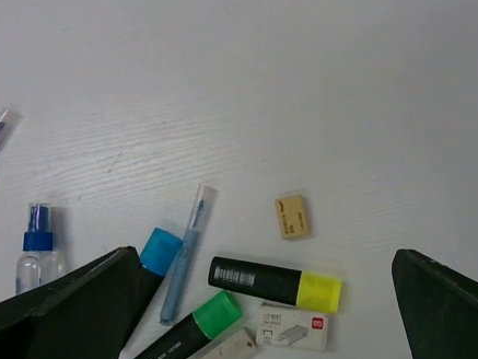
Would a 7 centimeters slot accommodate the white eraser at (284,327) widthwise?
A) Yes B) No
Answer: A
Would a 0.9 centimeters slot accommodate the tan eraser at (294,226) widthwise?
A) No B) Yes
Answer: A
